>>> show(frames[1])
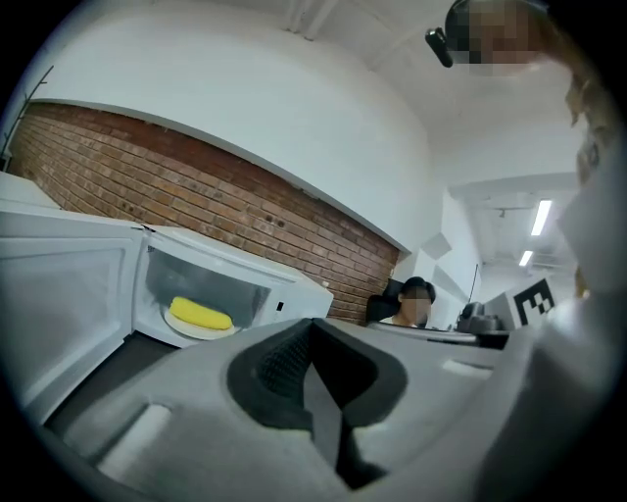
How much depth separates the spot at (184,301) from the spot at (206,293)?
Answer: Approximately 17.6 centimetres.
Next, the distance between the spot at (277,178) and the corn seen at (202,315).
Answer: ~71.2 centimetres
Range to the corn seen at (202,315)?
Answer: It's 28.2 centimetres away.
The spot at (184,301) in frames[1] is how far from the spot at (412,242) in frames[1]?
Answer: I'd say 145.0 centimetres.
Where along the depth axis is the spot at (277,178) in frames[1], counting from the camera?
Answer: 74.5 centimetres, roughly.
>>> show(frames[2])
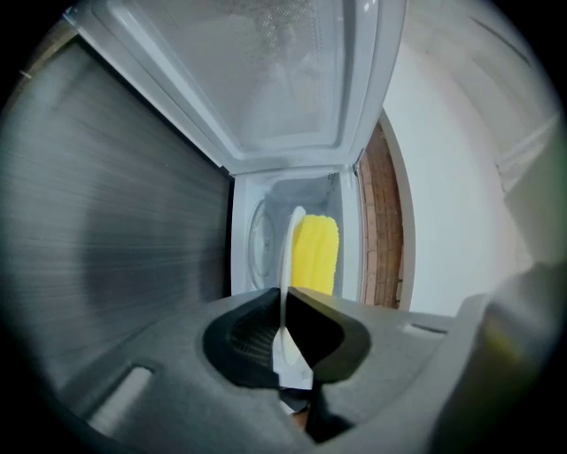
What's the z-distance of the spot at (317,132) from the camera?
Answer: I'd say 14.5 centimetres.
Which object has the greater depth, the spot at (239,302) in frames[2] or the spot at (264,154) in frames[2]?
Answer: Probably the spot at (264,154) in frames[2].
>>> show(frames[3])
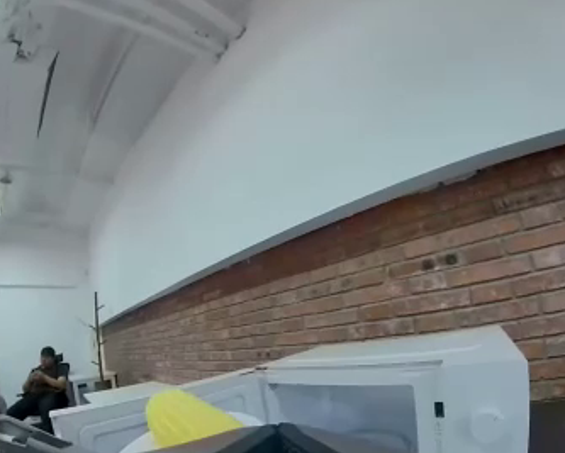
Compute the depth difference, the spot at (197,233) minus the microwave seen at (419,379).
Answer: By about 109.5 centimetres.
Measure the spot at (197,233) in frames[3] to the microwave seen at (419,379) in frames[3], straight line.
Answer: That's roughly 127.1 centimetres.
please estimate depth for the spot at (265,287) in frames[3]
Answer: Roughly 112.1 centimetres.
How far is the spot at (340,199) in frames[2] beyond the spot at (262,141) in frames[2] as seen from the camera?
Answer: About 5.4 centimetres further away.
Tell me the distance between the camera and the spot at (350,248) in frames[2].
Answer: 19.9 centimetres, roughly.
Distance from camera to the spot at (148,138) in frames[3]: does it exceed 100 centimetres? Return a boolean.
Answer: True
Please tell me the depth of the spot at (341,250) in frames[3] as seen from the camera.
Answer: The spot at (341,250) in frames[3] sits about 90.9 centimetres away.
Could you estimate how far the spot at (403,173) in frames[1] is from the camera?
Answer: Around 100.8 centimetres.
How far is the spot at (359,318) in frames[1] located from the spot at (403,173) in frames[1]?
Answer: Somewhere around 121.8 centimetres.
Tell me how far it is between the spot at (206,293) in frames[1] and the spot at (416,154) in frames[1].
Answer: approx 185.6 centimetres
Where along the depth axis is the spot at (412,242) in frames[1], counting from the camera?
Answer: Maybe 112.7 centimetres.
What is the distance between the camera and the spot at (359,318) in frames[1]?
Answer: The spot at (359,318) in frames[1] sits about 107.4 centimetres away.
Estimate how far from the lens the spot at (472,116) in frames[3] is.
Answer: It's 60.1 centimetres away.
